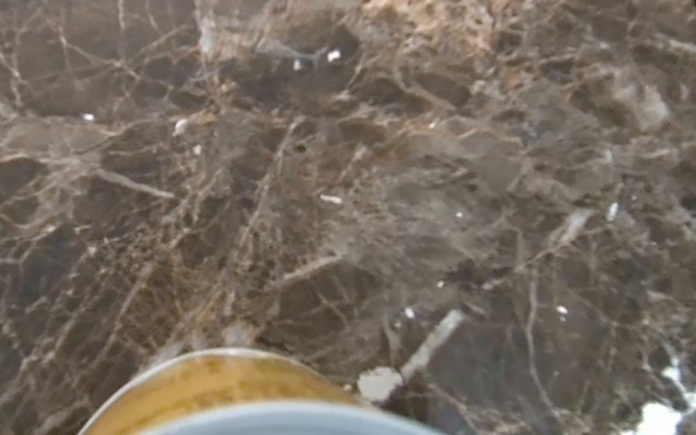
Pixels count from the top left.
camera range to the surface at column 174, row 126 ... 4.3 inches
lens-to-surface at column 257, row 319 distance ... 4.3 inches
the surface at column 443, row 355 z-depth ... 4.7 inches
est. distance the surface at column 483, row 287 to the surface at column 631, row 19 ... 3.1 inches
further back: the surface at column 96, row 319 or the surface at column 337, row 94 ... The surface at column 337, row 94
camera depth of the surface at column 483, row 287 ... 4.9 inches
